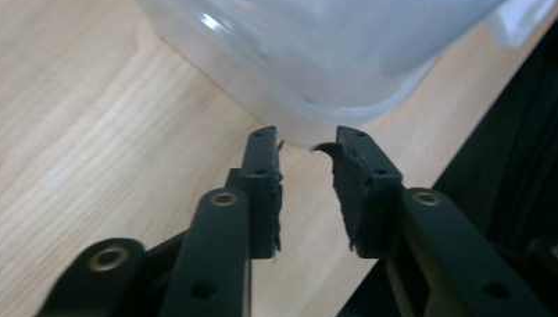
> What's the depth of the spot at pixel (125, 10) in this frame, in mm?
Around 236 millimetres
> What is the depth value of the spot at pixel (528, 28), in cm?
Around 18.0 centimetres
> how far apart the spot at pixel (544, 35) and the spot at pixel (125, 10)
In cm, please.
Around 37.2 centimetres
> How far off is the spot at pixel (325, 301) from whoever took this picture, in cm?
Around 21.8 centimetres
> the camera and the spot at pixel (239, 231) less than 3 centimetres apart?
Nope
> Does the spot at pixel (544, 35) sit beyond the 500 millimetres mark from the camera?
Nope
